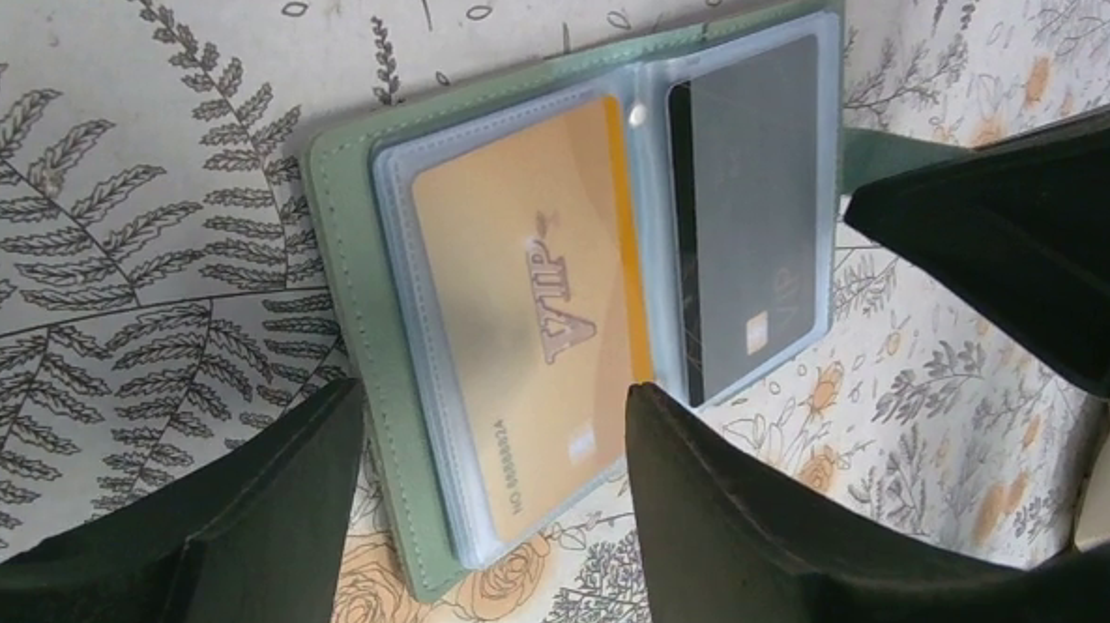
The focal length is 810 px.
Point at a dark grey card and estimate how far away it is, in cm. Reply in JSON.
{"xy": [744, 111], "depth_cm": 19.5}
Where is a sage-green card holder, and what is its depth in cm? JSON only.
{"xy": [341, 180], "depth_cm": 14.0}
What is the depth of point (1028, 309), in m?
0.202
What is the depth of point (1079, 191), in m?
0.186
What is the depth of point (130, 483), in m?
0.132
